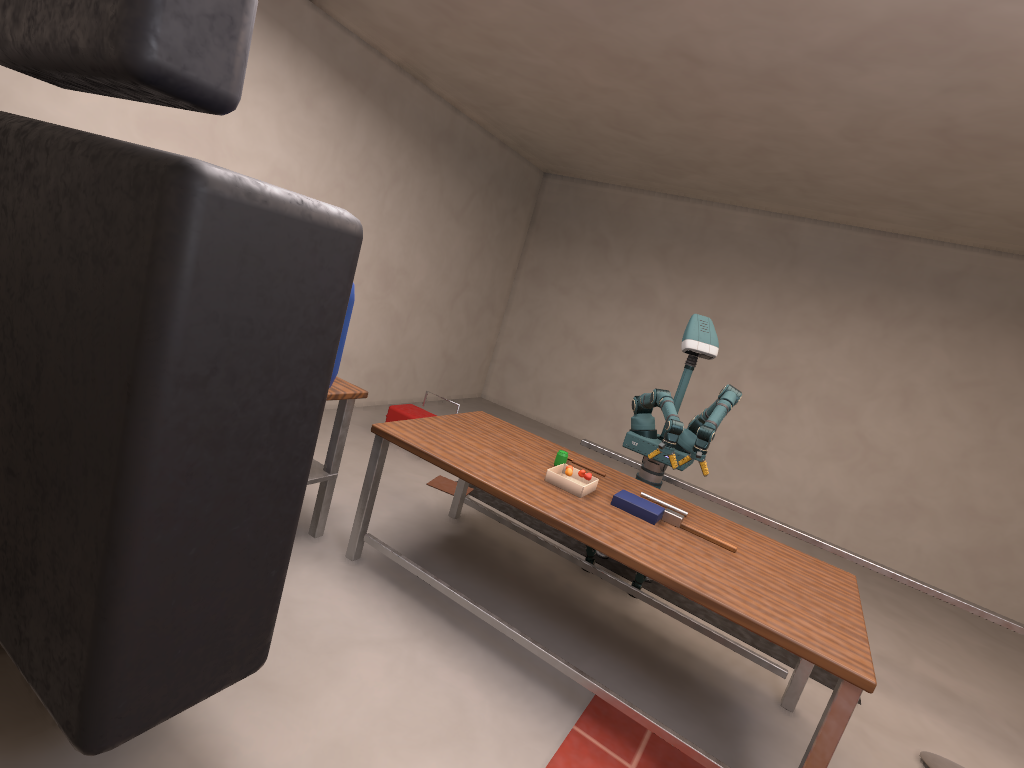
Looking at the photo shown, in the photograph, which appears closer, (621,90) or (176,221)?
(176,221)

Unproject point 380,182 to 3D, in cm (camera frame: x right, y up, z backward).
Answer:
(-113.3, 173.5, -462.1)

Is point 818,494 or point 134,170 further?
point 818,494

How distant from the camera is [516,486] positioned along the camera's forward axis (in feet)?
7.82

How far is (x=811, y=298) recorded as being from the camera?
532.1 centimetres

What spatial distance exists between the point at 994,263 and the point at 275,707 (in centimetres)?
610.2

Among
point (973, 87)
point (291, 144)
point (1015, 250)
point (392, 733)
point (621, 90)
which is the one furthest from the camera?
point (1015, 250)

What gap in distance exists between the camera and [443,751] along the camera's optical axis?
6.063 ft

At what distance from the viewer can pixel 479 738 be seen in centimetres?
194.1

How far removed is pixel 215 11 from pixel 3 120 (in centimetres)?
67.2

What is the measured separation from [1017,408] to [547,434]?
4.30m

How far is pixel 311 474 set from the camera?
8.995 feet

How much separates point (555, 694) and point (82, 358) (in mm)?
2076

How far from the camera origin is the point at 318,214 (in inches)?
49.56

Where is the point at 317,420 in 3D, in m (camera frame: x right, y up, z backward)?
(-0.532, -0.100, -1.467)

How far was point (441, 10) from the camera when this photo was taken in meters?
3.19

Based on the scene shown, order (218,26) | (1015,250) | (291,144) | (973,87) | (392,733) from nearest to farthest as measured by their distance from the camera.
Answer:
(218,26), (392,733), (973,87), (291,144), (1015,250)

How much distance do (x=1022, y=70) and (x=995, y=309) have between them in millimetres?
3252

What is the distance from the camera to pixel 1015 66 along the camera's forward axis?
2207 millimetres

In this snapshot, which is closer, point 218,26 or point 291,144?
point 218,26

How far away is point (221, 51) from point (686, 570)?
2154mm

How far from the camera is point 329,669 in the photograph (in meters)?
2.05

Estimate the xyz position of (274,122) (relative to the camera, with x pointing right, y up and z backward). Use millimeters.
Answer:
(-1630, 1795, -3683)
